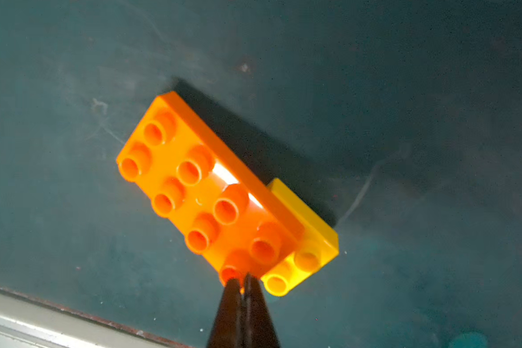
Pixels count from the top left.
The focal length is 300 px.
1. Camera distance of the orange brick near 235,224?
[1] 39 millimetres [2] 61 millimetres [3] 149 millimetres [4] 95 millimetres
4
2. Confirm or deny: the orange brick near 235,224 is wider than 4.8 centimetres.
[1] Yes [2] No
2
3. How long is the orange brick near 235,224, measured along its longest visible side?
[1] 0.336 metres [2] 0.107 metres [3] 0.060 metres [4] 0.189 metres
3
